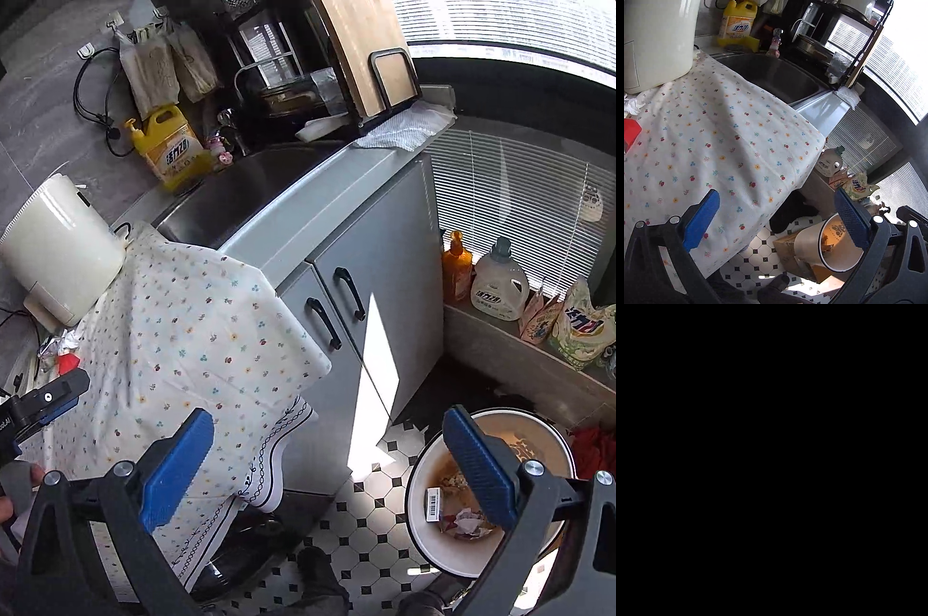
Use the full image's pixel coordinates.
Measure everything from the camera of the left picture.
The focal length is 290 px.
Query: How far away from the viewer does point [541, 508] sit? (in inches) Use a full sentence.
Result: Point [541, 508] appears at a camera distance of 1.6 inches.
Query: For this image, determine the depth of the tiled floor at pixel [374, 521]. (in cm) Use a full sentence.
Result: From the lens, the tiled floor at pixel [374, 521] is about 81.0 centimeters away.
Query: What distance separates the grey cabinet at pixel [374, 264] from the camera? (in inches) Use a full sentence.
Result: In this image, the depth of the grey cabinet at pixel [374, 264] is roughly 18.4 inches.
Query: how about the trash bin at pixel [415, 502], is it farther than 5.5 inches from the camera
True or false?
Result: True.
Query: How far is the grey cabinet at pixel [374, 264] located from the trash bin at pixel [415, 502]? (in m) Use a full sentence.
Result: From the grey cabinet at pixel [374, 264] to the trash bin at pixel [415, 502] it is 0.367 meters.
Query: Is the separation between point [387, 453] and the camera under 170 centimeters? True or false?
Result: True.
